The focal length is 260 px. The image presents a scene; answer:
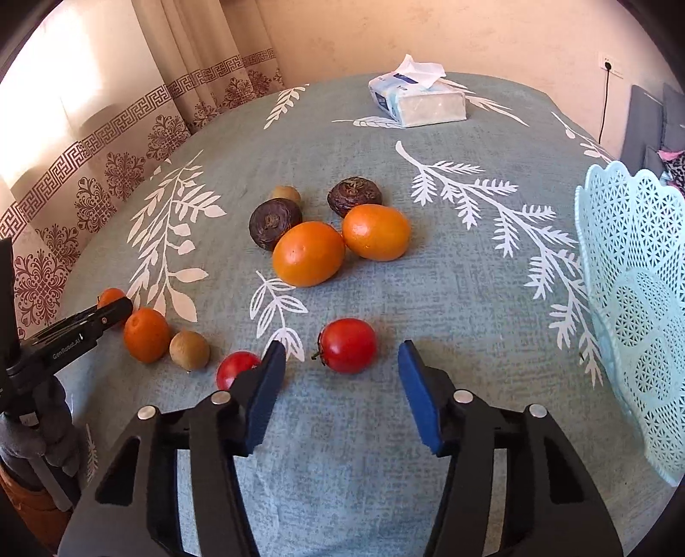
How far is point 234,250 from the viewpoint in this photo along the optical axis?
0.20 m

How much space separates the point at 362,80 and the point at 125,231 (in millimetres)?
475

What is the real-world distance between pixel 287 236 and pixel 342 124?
0.24 metres

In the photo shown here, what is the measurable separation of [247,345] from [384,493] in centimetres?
11.2

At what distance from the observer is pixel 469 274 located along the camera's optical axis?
14.3 centimetres

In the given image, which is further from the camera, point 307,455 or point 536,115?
point 536,115

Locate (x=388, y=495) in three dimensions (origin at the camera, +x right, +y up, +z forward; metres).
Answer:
(0.021, -0.092, 0.084)

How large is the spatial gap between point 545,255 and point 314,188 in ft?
0.65

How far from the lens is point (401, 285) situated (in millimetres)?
150

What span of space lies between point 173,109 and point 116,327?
556mm

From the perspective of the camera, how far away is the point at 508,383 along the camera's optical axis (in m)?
0.10

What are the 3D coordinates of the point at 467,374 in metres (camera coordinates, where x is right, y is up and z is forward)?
(0.062, -0.045, 0.111)

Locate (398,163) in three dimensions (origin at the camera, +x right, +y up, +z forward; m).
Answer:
(0.055, 0.109, 0.224)

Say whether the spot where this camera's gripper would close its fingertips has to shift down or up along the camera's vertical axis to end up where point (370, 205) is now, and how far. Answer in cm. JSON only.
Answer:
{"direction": "up", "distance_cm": 8.1}

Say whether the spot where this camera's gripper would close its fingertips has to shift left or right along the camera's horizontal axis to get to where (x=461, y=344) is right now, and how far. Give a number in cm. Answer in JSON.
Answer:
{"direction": "right", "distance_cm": 6.1}

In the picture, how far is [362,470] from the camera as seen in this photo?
9.5 centimetres

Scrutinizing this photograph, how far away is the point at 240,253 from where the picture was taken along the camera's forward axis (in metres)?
0.20

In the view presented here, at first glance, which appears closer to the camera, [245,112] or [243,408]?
[243,408]

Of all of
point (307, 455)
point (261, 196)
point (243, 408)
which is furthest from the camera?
point (261, 196)

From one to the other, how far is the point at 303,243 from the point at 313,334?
51mm

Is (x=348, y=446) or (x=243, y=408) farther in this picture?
(x=348, y=446)

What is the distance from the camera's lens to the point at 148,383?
143 millimetres

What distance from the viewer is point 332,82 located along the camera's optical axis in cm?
40.5

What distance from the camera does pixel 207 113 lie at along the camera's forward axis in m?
0.54

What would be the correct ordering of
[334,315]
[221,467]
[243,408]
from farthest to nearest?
[334,315]
[243,408]
[221,467]

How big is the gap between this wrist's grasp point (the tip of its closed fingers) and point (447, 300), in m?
0.06

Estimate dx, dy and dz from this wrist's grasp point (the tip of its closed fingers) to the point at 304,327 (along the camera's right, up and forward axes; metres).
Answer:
(-0.021, 0.010, 0.020)
